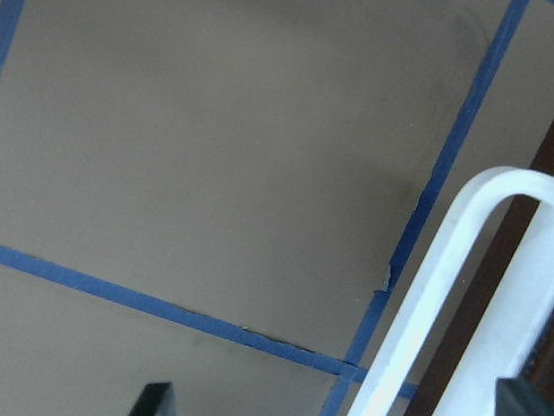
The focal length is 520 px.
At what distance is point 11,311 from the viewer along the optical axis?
292 millimetres

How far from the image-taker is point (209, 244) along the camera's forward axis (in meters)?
0.294

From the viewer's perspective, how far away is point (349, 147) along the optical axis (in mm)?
289

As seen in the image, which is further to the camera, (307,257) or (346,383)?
(346,383)

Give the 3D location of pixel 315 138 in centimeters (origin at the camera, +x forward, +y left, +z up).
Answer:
(28.6, -2.1, 3.8)

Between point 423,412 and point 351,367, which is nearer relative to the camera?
point 423,412

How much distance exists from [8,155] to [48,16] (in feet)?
0.241

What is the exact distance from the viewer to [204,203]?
28.9cm

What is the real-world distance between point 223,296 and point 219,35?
0.470ft

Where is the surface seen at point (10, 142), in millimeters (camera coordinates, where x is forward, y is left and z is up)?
(272, 136, 34)

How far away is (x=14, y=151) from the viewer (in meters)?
0.273

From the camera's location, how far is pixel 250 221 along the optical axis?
29.4 cm

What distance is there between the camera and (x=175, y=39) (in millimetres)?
267

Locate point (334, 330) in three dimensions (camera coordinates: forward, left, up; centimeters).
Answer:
(31.4, -3.5, -7.3)

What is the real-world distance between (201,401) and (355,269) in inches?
4.77

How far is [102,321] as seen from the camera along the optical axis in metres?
0.299

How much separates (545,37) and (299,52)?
0.139m

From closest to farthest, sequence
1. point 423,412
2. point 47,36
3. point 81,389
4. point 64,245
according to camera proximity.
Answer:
point 423,412 → point 47,36 → point 64,245 → point 81,389

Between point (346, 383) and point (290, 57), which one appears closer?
point (290, 57)

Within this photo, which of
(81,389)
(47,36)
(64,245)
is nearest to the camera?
(47,36)

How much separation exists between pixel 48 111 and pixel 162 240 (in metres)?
0.089

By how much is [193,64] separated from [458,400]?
19.9cm

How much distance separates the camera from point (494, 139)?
296mm
